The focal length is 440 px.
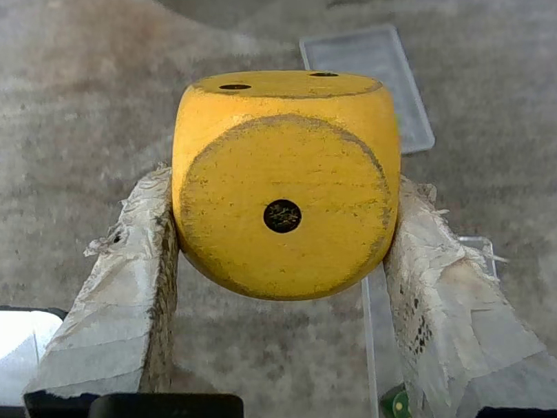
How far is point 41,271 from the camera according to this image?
697 millimetres

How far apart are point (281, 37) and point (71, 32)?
43.3 centimetres

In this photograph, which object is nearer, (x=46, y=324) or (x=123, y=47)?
(x=46, y=324)

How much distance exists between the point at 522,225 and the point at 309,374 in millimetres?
418

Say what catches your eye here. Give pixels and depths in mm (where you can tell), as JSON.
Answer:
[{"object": "clear box", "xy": [368, 345]}, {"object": "yellow die", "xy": [284, 160]}, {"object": "small green dotted die", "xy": [396, 408], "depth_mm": 588}]

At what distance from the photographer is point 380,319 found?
68.1 centimetres

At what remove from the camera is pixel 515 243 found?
73.1 centimetres

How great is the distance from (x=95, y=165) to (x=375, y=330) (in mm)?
548

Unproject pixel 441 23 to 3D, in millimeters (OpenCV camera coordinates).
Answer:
(316, -364, 891)

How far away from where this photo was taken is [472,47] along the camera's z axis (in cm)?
87.1

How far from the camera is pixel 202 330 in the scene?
0.671 m

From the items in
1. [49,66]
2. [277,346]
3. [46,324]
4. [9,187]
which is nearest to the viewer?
[46,324]

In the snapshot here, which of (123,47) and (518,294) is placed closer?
(518,294)

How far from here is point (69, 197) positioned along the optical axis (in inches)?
29.25

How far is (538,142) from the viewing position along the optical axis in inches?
31.45

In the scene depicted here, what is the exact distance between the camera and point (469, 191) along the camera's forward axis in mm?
762

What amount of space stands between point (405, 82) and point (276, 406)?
1.971ft

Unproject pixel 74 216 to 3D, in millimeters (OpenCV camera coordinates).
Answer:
(-353, 13, 731)
